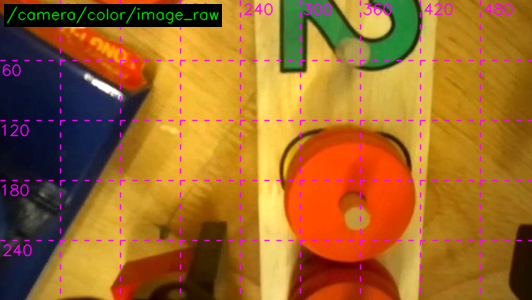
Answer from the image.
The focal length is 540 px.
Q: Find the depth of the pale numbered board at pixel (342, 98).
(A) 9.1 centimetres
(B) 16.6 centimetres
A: B
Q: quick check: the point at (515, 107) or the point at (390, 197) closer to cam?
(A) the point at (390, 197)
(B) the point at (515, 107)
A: A
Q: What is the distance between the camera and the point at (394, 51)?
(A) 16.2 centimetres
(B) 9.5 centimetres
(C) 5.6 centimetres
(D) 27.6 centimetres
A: A
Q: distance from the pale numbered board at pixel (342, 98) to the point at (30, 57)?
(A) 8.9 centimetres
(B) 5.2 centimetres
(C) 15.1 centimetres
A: A
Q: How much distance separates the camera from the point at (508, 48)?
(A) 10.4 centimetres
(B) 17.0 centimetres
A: B
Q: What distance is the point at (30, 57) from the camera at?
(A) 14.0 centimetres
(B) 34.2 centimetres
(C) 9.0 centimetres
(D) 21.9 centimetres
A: A
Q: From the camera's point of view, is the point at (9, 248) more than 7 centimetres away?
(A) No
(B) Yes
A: B
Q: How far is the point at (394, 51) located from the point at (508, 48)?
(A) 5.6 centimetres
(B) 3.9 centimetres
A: B
